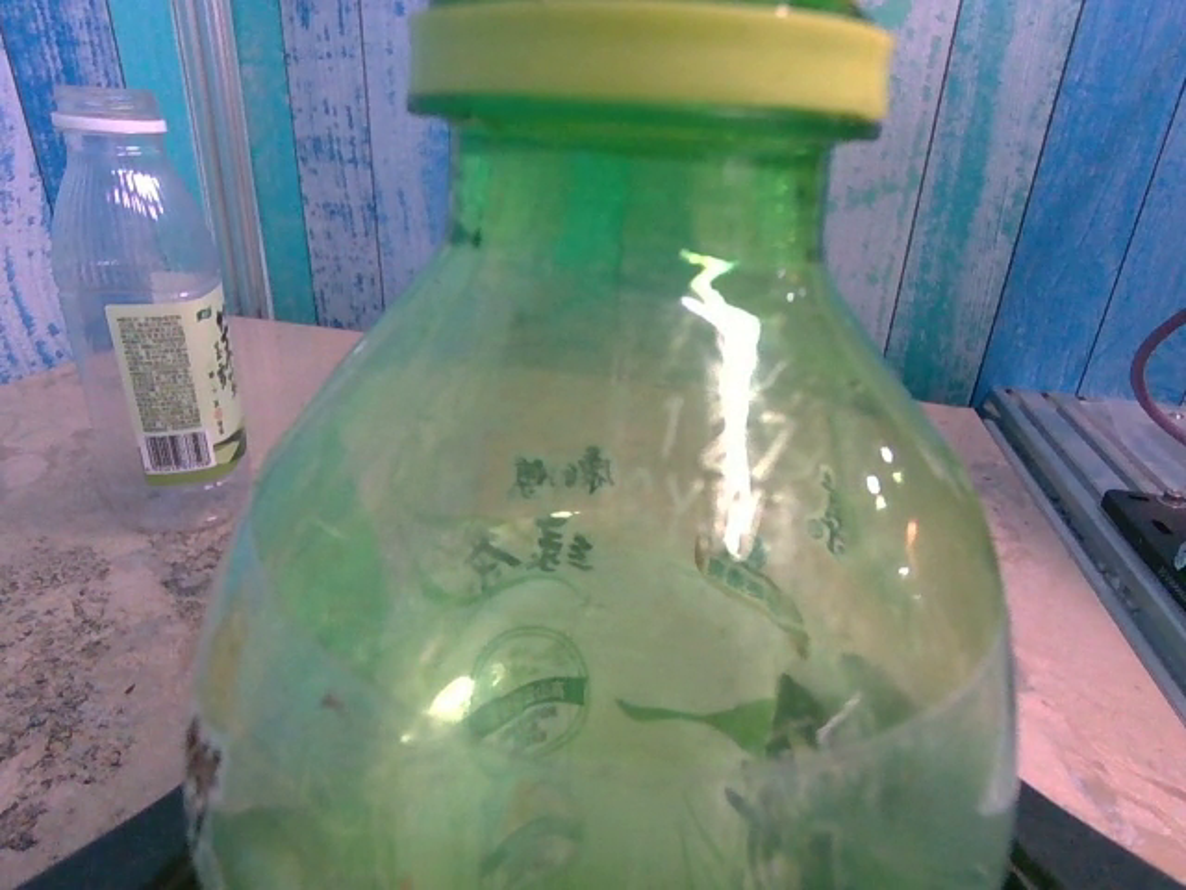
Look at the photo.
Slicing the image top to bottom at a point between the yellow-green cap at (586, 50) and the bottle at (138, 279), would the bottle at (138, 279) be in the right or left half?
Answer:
left
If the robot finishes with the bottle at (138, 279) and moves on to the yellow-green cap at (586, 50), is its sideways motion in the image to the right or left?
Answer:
right
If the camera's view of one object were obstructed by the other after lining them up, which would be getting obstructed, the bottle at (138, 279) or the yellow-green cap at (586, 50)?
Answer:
the bottle
